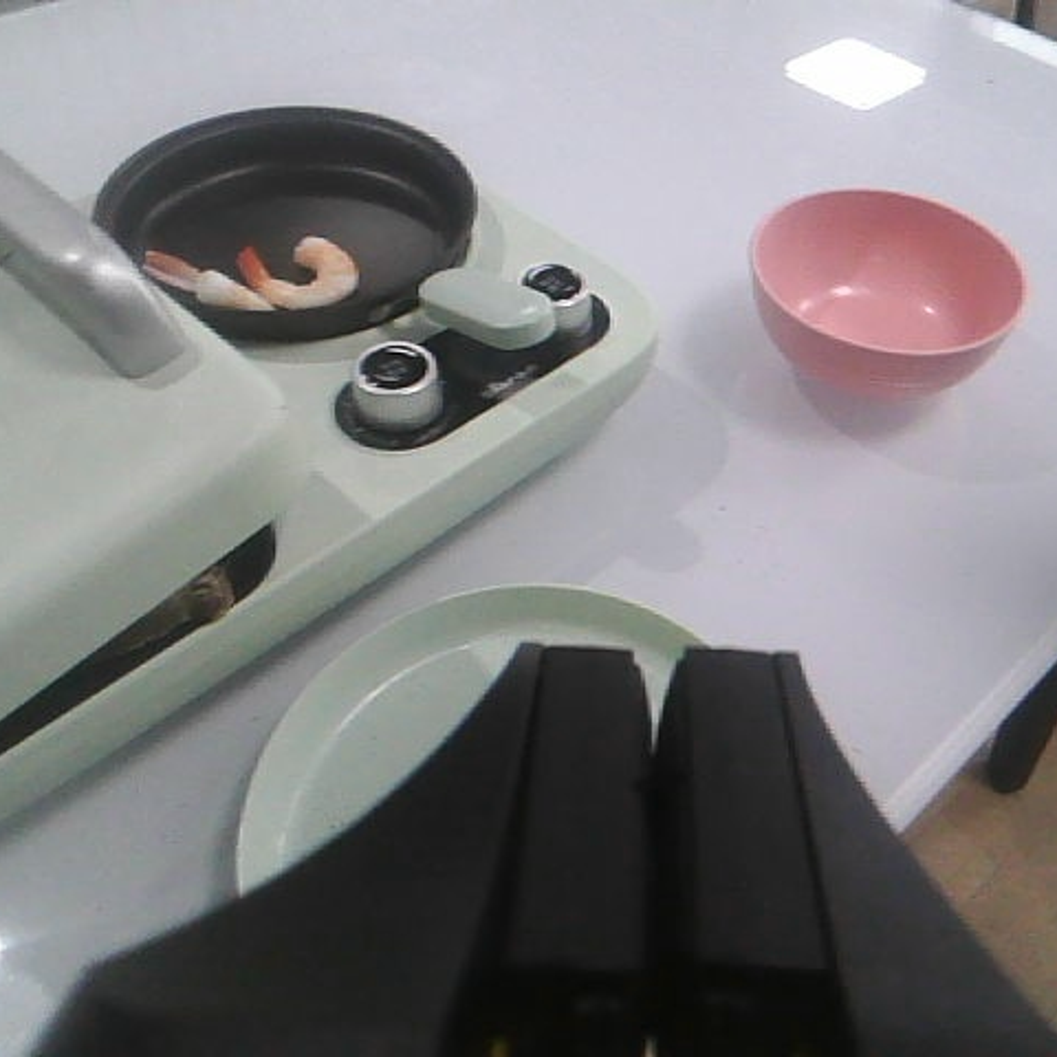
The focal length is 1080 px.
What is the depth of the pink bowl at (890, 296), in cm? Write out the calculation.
Physical span ≈ 13.0 cm
Edges: (752, 260), (1011, 325)
Span in pixels = √((1011 − 752)² + (325 − 260)²) = 267 px
Distance = focal length × physical span ÷ span in pixels = 1080 × 13.0 ÷ 267 = 52.6 cm
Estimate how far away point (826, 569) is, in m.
0.471
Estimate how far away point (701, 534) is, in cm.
48.0
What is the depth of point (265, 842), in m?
0.354
